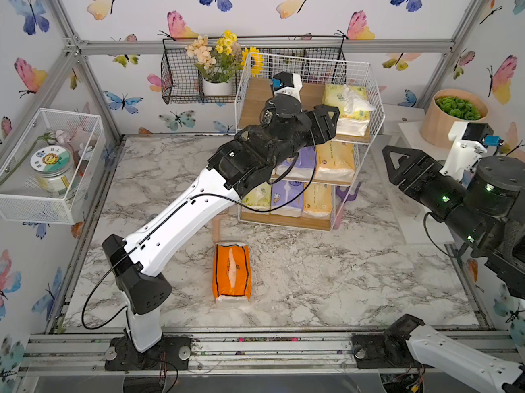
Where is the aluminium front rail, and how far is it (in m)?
(283, 351), 0.764 m
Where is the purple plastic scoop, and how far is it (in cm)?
(342, 195), 105.8 cm
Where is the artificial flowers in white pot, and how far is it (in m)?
(218, 71), 0.946 m
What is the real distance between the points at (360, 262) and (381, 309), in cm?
13.6
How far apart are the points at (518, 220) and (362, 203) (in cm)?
69.6
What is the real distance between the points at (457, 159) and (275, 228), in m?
0.604
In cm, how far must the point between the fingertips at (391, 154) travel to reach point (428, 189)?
11.1
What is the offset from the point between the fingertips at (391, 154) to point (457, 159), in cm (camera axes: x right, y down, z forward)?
5.3, 1.2, -9.7
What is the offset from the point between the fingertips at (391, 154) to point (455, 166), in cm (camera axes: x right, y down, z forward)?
5.1, 2.2, -9.6
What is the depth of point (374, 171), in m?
1.125
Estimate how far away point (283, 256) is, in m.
0.914
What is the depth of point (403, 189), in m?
0.465
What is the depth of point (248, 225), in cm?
98.1
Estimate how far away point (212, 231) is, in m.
0.966
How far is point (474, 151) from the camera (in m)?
0.453
